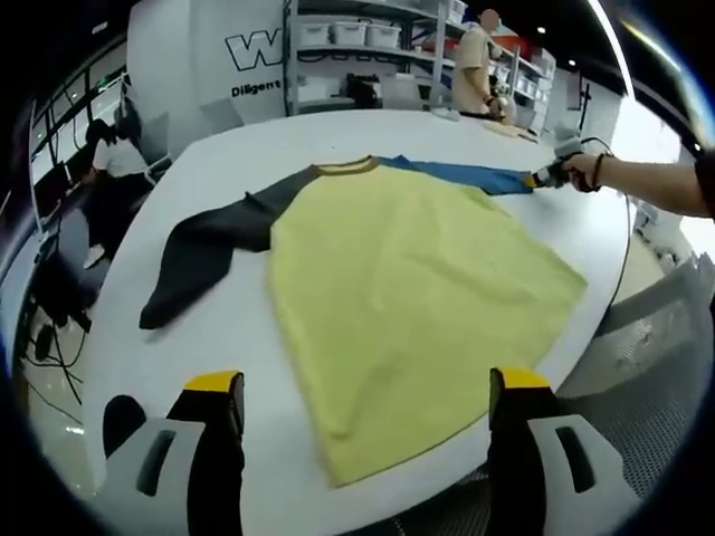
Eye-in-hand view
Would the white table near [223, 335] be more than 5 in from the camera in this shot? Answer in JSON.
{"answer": true}

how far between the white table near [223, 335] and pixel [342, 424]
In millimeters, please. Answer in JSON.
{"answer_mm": 127}

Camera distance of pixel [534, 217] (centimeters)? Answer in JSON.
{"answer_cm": 34.0}

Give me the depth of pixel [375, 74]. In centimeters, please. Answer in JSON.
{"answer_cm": 211.8}

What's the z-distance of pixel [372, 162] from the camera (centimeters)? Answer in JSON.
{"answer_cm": 42.8}

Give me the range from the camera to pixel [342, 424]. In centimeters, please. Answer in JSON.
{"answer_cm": 13.6}

